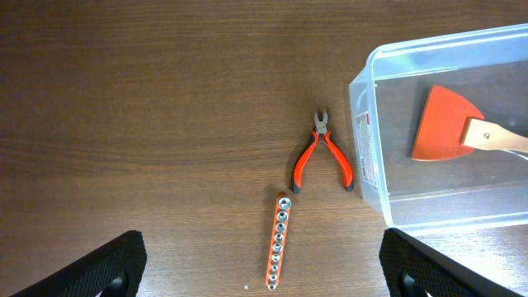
What's the camera depth reading for the container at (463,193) (meters)?
Answer: 0.353 metres
How far forward is the beige handle, measured from the fingertips along where the gripper points (meters)?
Answer: 0.232 metres
gripper has to go left to reach the container?
Answer: no
how far is the beige handle off the gripper centerline, left or right (meters)?
Answer: 0.278 metres right
